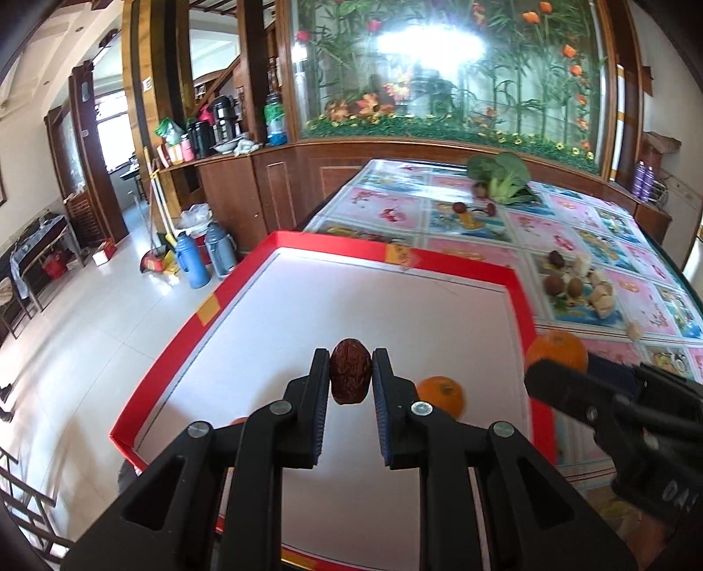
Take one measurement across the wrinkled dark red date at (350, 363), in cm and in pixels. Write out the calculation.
Physical span ≈ 3.0 cm
Edge pixels: (350, 338), (350, 404)
Span in pixels = 404 − 338 = 66 px
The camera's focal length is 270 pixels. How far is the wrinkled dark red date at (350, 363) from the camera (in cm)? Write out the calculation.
Distance from the camera = focal length × physical span ÷ span in pixels = 270 × 3.0 ÷ 66 = 12.3 cm
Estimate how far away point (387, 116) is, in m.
1.15
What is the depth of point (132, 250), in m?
2.11
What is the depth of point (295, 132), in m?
1.27
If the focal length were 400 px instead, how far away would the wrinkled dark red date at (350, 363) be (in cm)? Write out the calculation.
Distance from the camera = focal length × physical span ÷ span in pixels = 400 × 3.0 ÷ 66 = 18.2 cm
